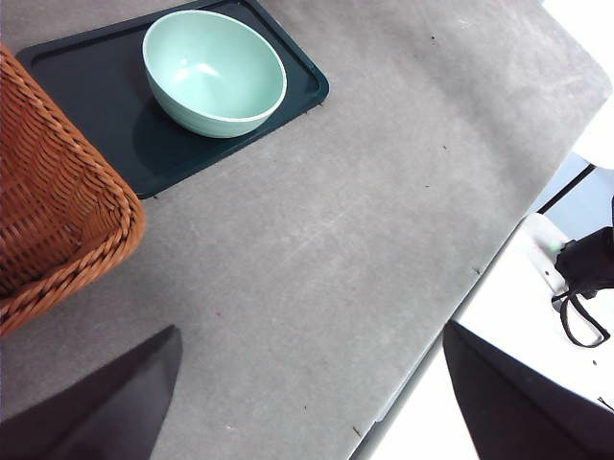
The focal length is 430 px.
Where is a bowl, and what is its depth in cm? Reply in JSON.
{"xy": [216, 76], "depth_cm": 42.8}
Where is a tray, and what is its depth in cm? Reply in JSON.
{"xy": [90, 71], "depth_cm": 38.6}
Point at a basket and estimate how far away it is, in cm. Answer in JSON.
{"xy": [71, 216], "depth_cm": 31.1}
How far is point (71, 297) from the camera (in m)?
0.305
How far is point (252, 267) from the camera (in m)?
0.369
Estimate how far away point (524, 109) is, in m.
0.644
